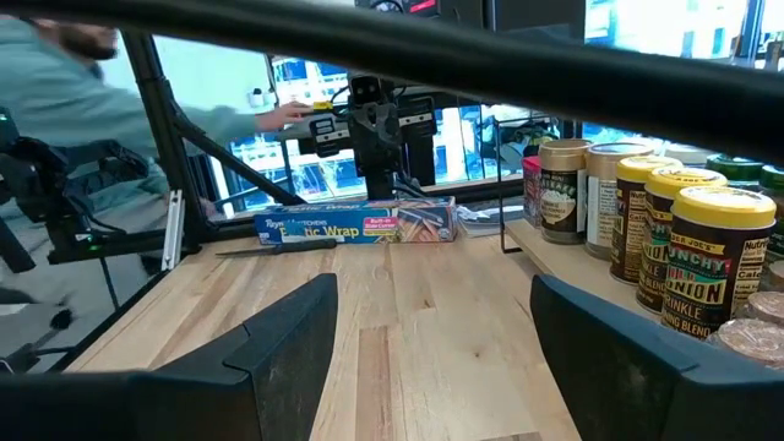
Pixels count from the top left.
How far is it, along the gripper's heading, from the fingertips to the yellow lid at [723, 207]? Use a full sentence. In the pointing direction, the distance still to close between the jaws and the yellow lid at [723, 207] is 0.120 metres.
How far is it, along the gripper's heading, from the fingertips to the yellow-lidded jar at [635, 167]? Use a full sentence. The forward distance from the fingertips along the tool axis to the yellow-lidded jar at [635, 167] is 0.233 metres.
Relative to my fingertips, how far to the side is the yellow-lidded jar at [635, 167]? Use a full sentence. Lining my fingers up with the yellow-lidded jar at [635, 167] takes a sideways move of 0.188 metres right.
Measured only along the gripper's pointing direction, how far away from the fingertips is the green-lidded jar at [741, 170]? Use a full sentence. In the pointing direction, the distance still to close between the jaws and the green-lidded jar at [741, 170] is 0.203 metres.
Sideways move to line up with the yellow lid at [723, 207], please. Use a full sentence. Laterally, the yellow lid at [723, 207] lies away from the gripper tips by 0.176 metres right.
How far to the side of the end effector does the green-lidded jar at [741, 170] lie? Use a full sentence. For the fingers to line up with the green-lidded jar at [741, 170], the hand should shift 0.254 metres right.
